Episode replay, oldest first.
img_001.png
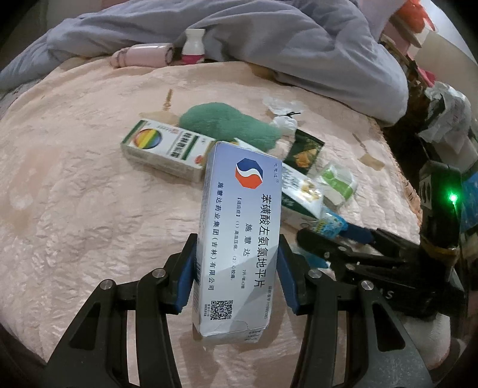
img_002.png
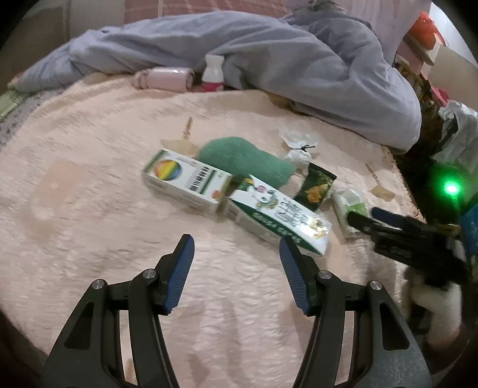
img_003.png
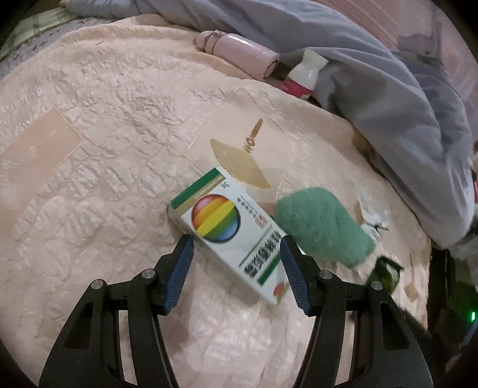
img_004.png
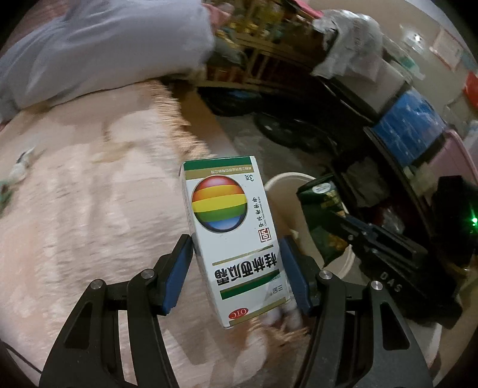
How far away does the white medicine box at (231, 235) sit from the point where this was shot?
0.099 metres

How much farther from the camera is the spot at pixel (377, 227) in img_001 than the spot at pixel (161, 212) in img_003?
0.079 metres

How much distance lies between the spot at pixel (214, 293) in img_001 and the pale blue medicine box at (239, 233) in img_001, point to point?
0.035 metres

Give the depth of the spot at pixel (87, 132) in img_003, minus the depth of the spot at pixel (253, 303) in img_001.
0.036 metres

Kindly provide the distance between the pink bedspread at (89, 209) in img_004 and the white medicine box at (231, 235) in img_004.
0.176 metres

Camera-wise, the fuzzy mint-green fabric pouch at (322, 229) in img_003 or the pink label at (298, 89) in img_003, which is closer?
The fuzzy mint-green fabric pouch

